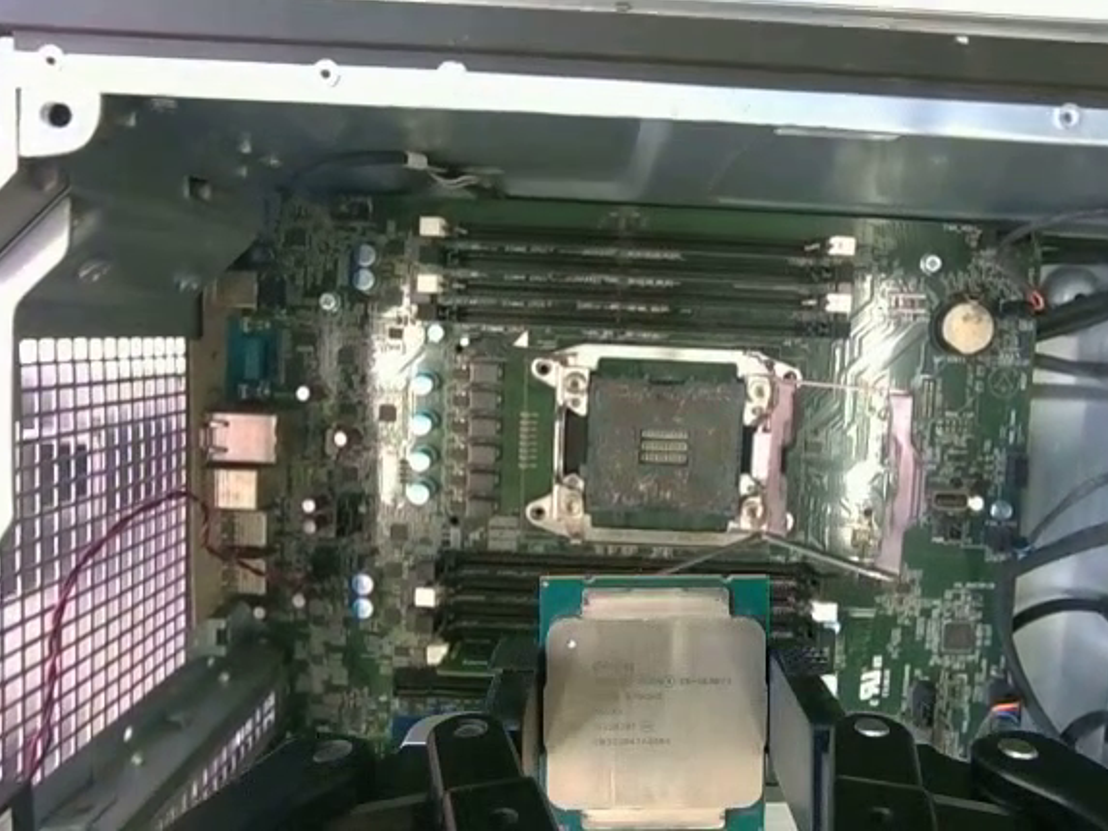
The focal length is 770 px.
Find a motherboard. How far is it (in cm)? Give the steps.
Position in the image: (902, 609)
Opposite edges: (212, 466), (1026, 480)
Span in pixels = sqrt((1026 - 212)**2 + (480 - 466)**2) = 814 px
Actual span ~ 30.4 cm
Distance = focal length * actual span / span in pixels = 770 * 30.4 / 814 = 28.8 cm
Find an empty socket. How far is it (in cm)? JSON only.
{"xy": [664, 447], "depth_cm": 29.5}
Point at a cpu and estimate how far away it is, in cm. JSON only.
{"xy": [650, 704], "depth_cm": 14.4}
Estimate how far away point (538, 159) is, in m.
0.236
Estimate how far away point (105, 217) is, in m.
0.168
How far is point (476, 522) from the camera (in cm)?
29.7
